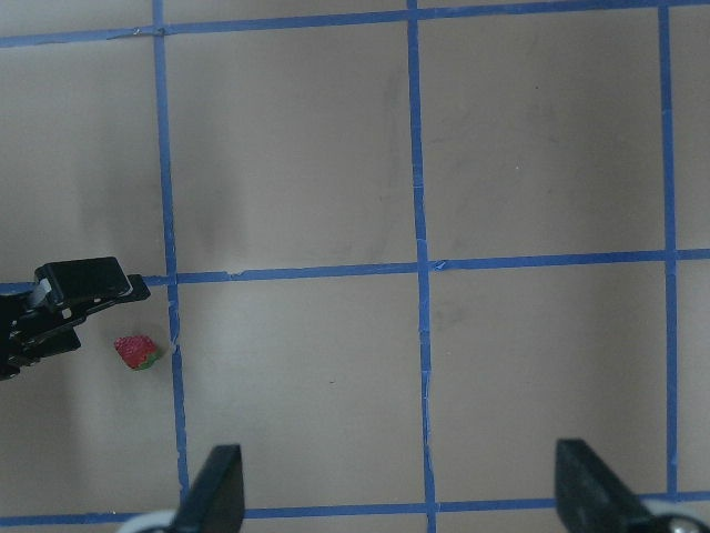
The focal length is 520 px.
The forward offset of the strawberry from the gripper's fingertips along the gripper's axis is 0.309 metres.
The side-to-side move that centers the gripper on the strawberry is 0.218 metres to the left.
